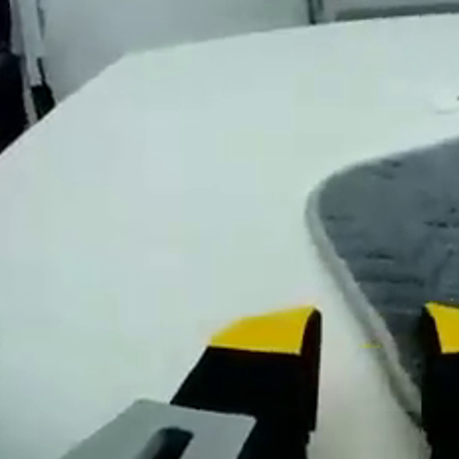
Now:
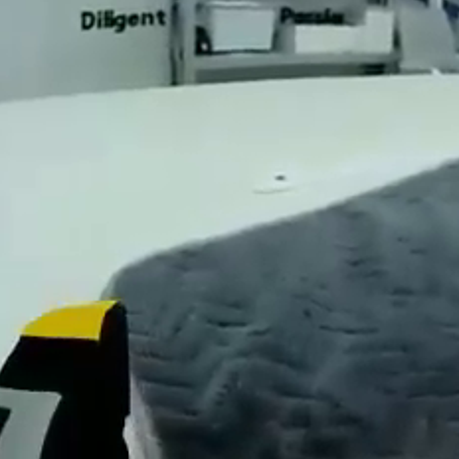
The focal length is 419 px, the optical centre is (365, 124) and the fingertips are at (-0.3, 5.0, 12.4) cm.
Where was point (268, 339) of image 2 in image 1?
out of view
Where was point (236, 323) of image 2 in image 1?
[455, 224]
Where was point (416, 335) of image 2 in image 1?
out of view
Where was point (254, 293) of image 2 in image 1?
out of view
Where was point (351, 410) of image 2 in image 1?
out of view
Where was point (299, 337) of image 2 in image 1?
out of view
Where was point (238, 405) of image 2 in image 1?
out of view
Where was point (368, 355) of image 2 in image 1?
out of view
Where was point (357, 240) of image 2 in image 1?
out of view
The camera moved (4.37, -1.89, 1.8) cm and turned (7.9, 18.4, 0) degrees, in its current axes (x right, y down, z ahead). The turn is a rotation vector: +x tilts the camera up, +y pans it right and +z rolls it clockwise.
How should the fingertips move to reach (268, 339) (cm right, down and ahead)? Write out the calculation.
In image 1: out of view, so can't triangulate
Depth ≈ 17.4 cm
Right of the camera ≈ -4.6 cm
Down from the camera ≈ 10.1 cm
From the fingertips = (right, down, depth) - fingertips = (-4.6, 10.1, 17.4) - (-0.3, 5.0, 12.4) = (-4.3, 5.1, 5.0) cm
If I closed now, would that point be between the fingertips? no
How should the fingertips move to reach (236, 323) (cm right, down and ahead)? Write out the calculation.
In image 1: (455, 224)
Lens distortion: too large to triangulate
Depth ≈ 18.3 cm
Right of the camera ≈ -6.4 cm
Down from the camera ≈ 9.8 cm
From the fingertips = (right, down, depth) - fingertips = (-6.4, 9.8, 18.3) - (-0.3, 5.0, 12.4) = (-6.1, 4.8, 5.9) cm
If I closed now, would that point be between the fingertips? no
